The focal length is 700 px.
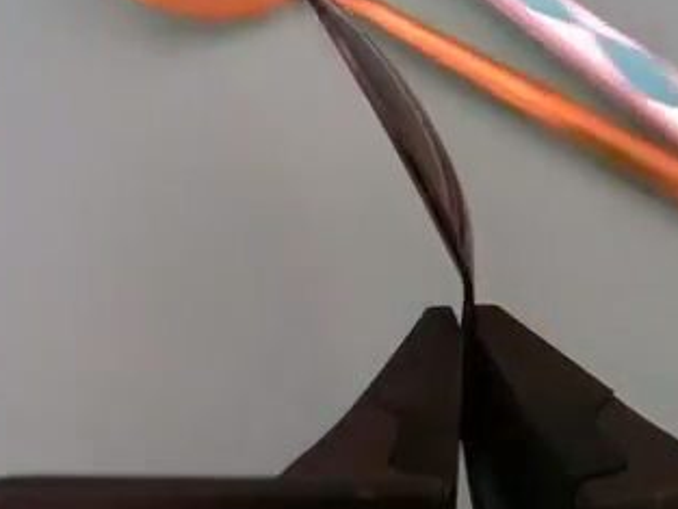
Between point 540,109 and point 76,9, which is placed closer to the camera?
point 540,109

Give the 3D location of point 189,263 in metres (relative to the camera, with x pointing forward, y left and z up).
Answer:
(0.140, 0.029, -0.001)

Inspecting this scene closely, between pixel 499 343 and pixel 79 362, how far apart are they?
3.36 inches

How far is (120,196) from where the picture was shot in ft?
0.475

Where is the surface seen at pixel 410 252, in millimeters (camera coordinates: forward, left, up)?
(136, -14, 1)

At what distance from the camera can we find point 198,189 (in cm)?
14.3

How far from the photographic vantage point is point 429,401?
7.3cm

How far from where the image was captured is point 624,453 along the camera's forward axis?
6.1 cm

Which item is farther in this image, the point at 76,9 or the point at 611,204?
the point at 76,9

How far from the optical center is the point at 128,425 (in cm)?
13.4

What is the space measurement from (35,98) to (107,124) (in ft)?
0.056

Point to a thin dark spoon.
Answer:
[393, 122]

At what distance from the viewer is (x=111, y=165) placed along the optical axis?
146 millimetres

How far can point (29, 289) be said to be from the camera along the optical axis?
0.142 meters

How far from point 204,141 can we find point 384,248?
4.3 centimetres

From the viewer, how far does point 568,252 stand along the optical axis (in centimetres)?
13.4

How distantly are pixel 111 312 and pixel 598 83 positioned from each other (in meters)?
0.104
